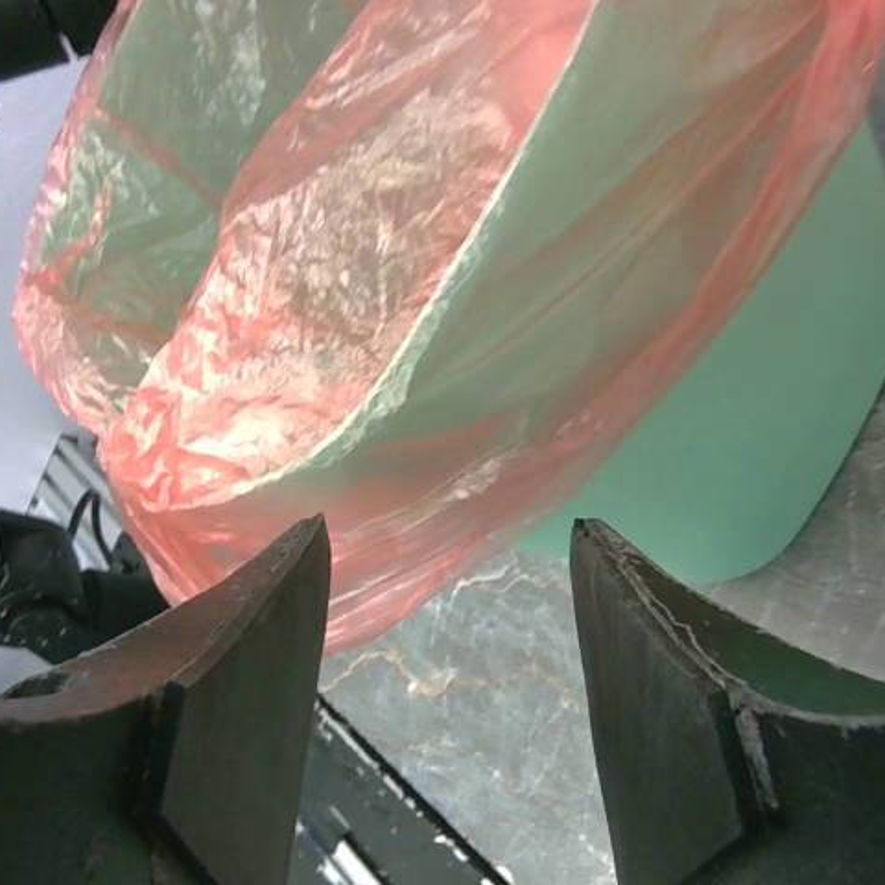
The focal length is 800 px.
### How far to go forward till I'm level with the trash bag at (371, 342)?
1.0 inches

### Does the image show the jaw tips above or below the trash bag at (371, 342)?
Below

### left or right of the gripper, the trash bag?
Left

